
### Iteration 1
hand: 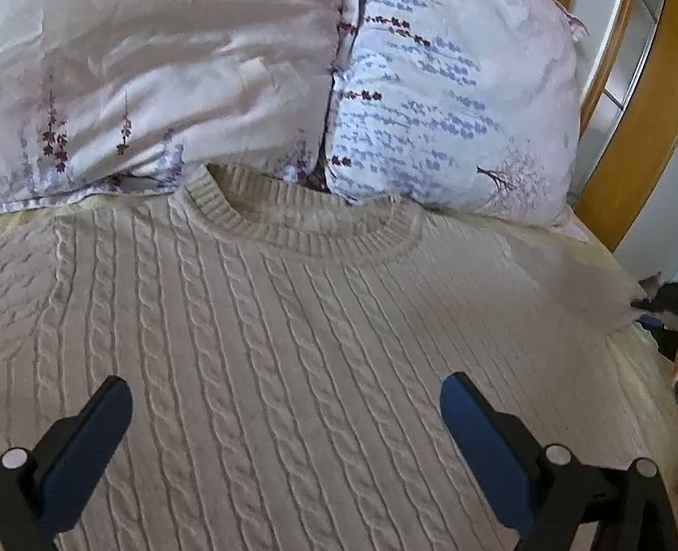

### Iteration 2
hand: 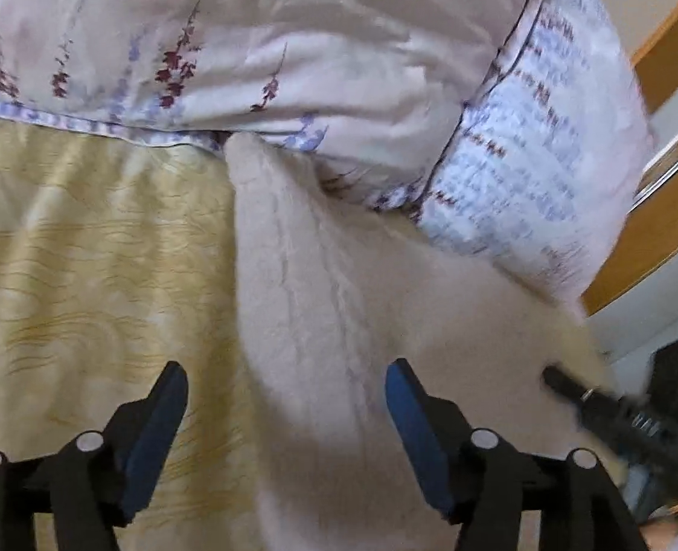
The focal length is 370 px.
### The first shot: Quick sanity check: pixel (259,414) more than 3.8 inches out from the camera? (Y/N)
Y

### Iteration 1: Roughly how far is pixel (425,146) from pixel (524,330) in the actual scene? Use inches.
7.5 inches

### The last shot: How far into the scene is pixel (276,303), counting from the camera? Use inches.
5.7 inches

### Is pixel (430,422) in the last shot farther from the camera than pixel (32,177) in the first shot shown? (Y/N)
N

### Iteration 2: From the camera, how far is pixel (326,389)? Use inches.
5.1 inches

